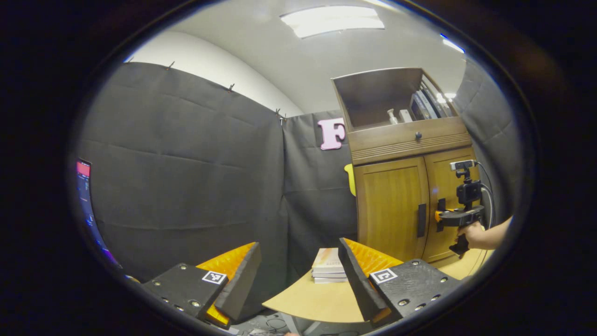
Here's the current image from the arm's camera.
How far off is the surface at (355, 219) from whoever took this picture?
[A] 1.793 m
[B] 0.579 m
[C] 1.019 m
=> [C]
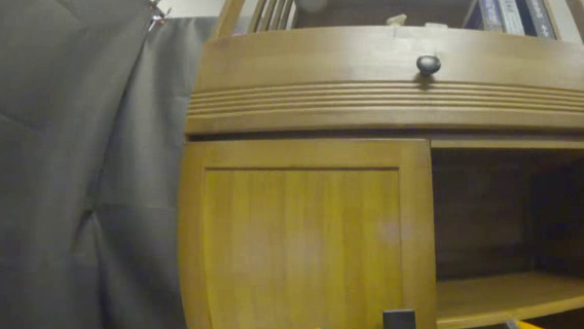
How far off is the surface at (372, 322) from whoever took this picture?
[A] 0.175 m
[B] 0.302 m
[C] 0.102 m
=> [B]
